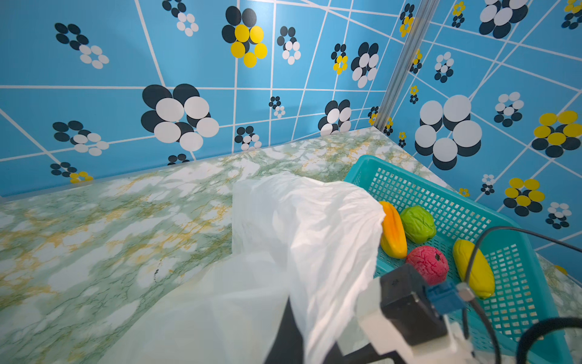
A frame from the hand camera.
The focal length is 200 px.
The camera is 38 centimetres above the work surface.
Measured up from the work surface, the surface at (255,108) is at 11 centimetres.
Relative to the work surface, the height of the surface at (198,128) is 7 centimetres.
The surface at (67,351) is 0 centimetres above the work surface.
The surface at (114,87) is 18 centimetres above the work surface.
